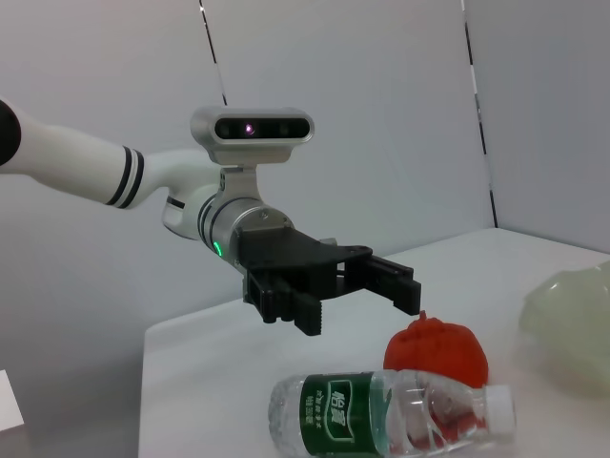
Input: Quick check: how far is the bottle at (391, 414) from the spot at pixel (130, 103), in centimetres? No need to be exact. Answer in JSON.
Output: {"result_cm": 61}
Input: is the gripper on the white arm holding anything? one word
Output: No
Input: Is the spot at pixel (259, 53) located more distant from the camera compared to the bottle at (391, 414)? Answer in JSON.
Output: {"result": true}
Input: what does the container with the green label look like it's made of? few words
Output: Clear plastic
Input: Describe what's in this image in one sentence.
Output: A white robot arm with a black gripper and a mounted camera hovers over a white table holding a clear bottle lying on its side, a round red object and a pale green translucent item.
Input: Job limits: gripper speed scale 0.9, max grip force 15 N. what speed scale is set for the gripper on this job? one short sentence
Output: The gripper speed scale is set to 0.9.
